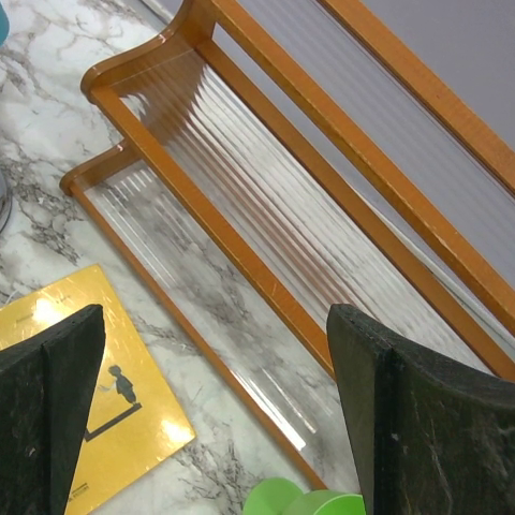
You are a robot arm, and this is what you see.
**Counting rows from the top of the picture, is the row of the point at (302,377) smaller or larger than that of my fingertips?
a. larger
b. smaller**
a

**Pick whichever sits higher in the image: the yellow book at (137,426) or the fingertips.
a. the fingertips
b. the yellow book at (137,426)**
a

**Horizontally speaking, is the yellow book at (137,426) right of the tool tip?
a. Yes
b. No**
b

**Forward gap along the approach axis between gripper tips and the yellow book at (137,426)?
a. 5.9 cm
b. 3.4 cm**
a

